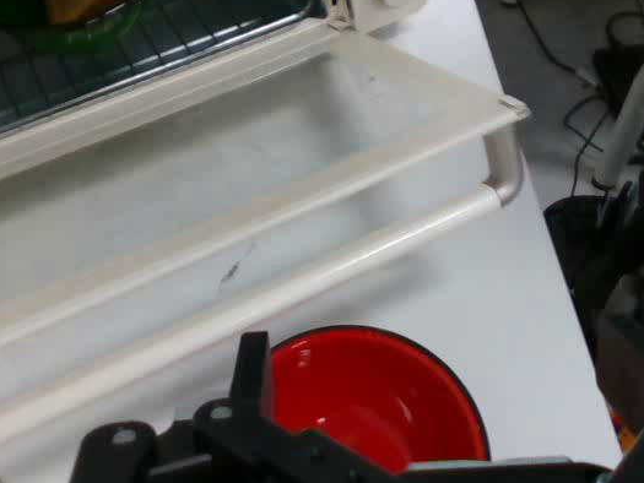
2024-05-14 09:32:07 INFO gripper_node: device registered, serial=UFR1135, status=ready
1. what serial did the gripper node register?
UFR1135
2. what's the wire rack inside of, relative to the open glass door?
The wire rack is inside the oven, behind the open glass door.
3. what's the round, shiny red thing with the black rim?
a bowl
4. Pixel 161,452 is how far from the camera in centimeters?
13.1 cm.
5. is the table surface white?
Yes, the table surface is white.
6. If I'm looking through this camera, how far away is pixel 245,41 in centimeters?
61.4 cm.
